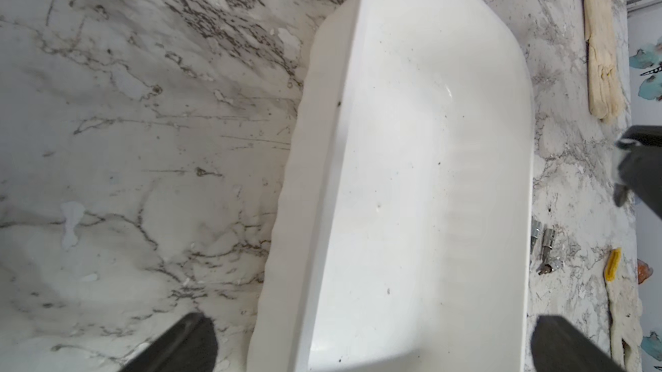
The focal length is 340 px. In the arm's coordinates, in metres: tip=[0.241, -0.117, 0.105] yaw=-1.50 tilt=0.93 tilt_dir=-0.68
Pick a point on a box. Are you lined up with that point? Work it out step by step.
Box: pixel (406, 171)
Going straight down, the gripper lands at: (241, 274)
Gap right in the image ≈ 0.116 m
Gap up in the image ≈ 0.051 m
Image right, in the arm's axes = (cos(yaw), sin(yaw)) = (cos(-1.50), sin(-1.50)) = (0.071, -0.997)
Image up, in the arm's axes = (-sin(yaw), cos(yaw)) = (0.997, 0.071)
Move = gap right * image right + gap up * image up = 0.116 * (0.071, -0.997) + 0.051 * (0.997, 0.071) = (0.059, -0.112) m
Goal = tip + move = (0.241, -0.117) + (0.059, -0.112) = (0.300, -0.229) m
Distance to move = sqrt(0.059^2 + (-0.112)^2) = 0.127 m
Lined up (within 0.02 m)? 0.127 >= 0.02, so no
